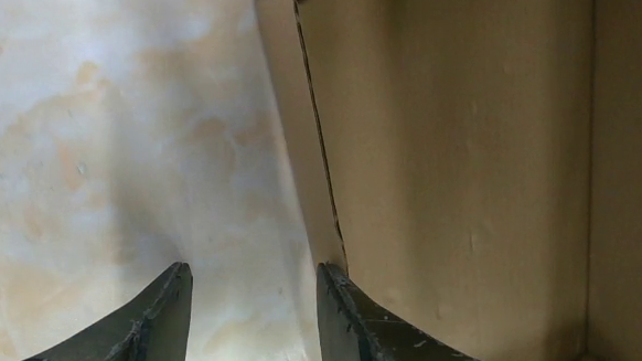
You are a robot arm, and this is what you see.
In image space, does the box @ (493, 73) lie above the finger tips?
yes
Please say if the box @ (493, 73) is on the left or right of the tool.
right
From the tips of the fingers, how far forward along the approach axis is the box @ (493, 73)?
around 0.067 metres
